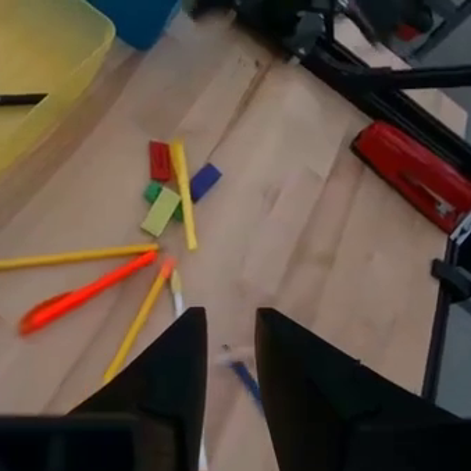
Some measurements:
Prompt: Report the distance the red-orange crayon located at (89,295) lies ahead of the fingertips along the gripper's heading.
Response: 24.9 centimeters.

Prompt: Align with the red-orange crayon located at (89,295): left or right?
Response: Left.

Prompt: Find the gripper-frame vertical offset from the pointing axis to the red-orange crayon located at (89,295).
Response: 10.7 centimeters down.

